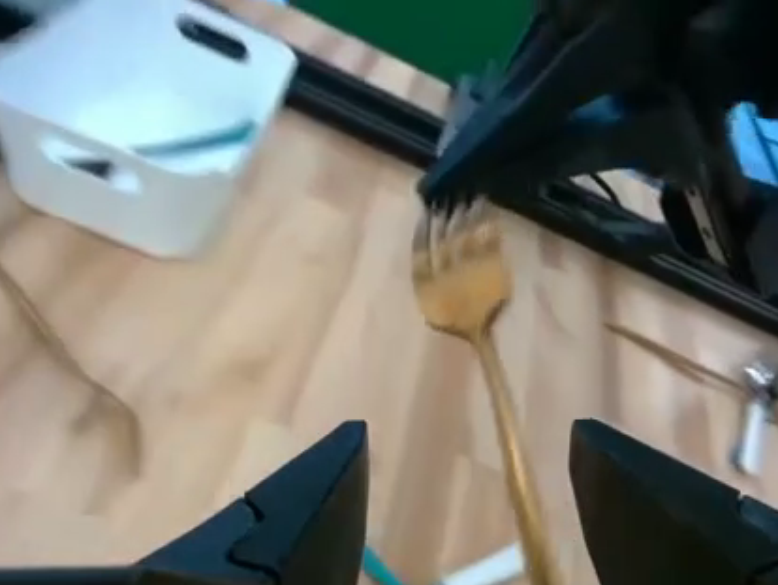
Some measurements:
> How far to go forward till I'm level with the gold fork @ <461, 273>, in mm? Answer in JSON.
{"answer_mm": 68}
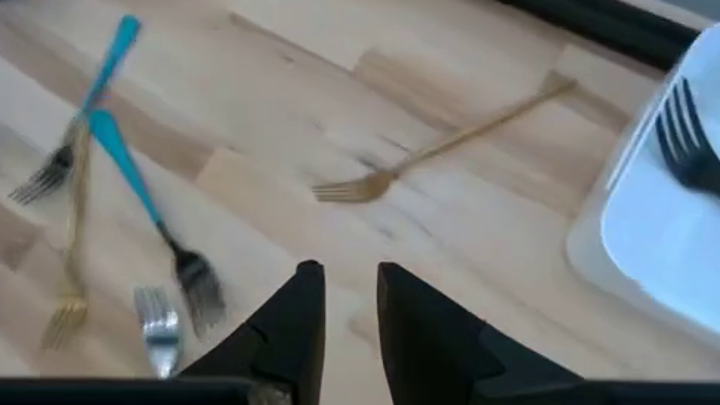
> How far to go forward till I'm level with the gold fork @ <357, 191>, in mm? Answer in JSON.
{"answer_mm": 214}
